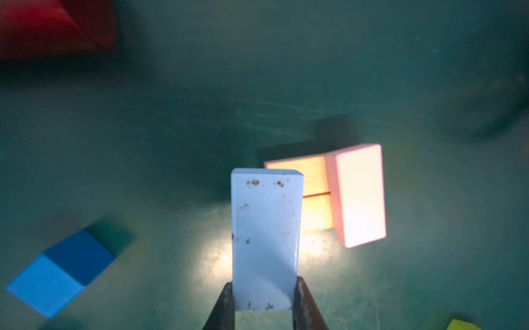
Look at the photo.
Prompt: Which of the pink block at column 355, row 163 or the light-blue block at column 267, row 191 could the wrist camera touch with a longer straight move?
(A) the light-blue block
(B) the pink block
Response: B

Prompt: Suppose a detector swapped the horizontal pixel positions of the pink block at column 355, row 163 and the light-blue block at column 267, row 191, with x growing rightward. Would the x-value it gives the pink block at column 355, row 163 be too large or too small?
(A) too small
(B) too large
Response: A

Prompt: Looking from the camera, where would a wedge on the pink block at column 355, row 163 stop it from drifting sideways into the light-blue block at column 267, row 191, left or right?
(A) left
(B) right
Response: A

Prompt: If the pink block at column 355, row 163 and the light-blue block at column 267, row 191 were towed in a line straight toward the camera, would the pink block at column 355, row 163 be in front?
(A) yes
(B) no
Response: B

